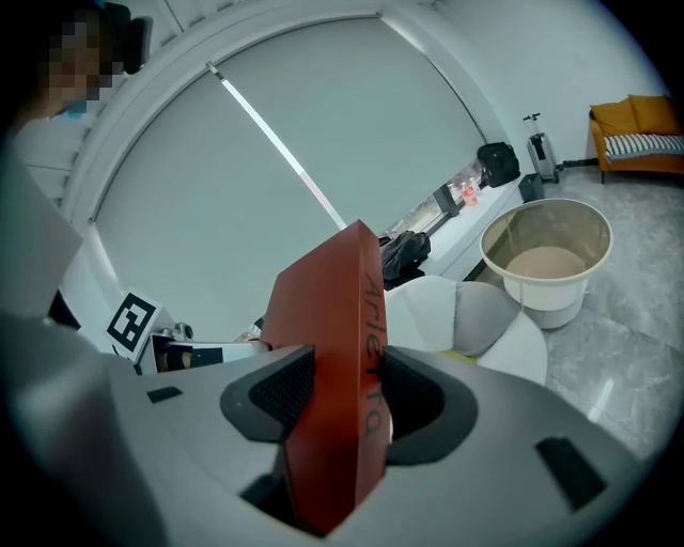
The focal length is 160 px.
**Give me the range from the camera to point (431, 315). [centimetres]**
65.1cm

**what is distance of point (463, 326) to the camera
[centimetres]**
55.5cm

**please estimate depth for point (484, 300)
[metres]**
0.502m

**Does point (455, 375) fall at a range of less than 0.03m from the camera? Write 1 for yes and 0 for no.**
0

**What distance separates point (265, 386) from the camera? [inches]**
2.4in

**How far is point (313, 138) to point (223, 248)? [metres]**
0.841m

